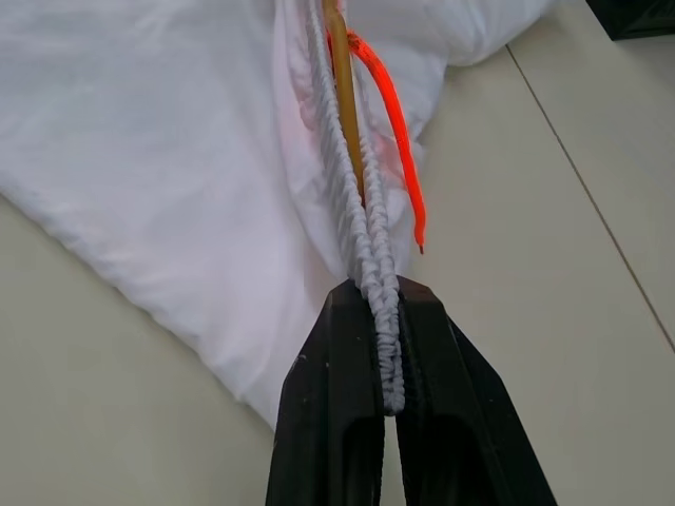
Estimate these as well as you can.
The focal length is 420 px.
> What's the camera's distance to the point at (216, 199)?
Approx. 20.7 centimetres.
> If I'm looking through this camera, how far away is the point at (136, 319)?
Approx. 18.9 centimetres.
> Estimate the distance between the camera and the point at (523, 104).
Approx. 32.5 centimetres.
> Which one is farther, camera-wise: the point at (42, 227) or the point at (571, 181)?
The point at (571, 181).
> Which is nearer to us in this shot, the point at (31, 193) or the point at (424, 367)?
The point at (424, 367).
